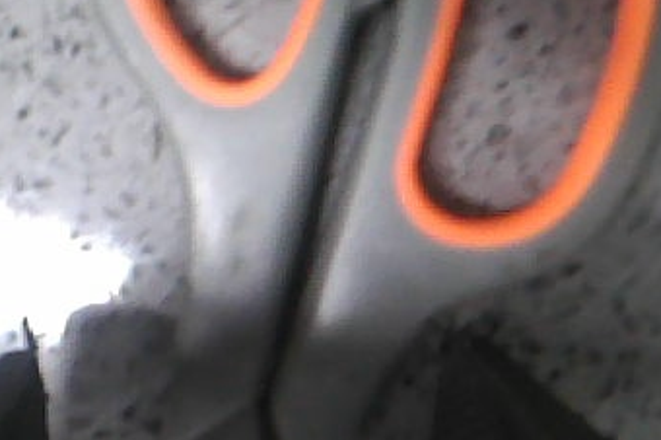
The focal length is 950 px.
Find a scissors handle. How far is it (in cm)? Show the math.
Location: (403, 257)
Opposite edges: (383, 88), (639, 153)
Apparent size = sqrt((639 - 383)**2 + (153 - 88)**2) = 264 px
True size ~ 3.2 cm
Depth = focal length * true size / apparent size = 950 * 3.2 / 264 = 11.5 cm
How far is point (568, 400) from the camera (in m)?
0.127
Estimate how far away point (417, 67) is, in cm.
11.8
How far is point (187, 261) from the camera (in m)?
0.125
